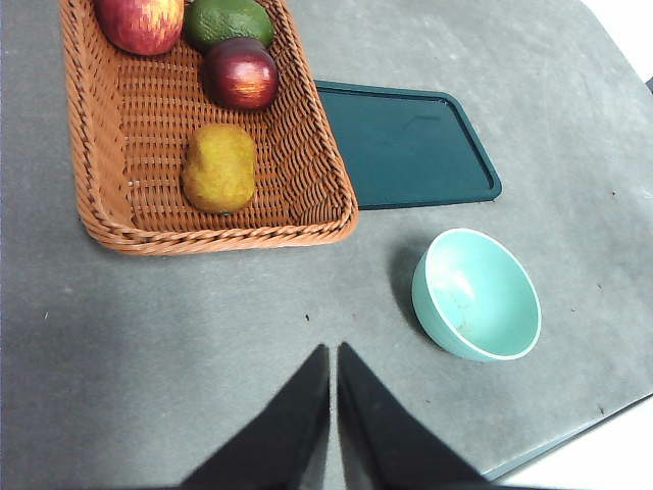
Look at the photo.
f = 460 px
Holding the red-and-yellow apple still, which way must the gripper be shifted, left or right as the camera sees it, to end up at the red-and-yellow apple?
=> Left
The mint-green bowl at 476,294 lands on which side, right or left, if the image is flipped top-to-bottom?
=> Right
Suppose the image is mirrored top-to-bottom; is the red-and-yellow apple then positioned higher in it than the yellowish fruit?
=> No
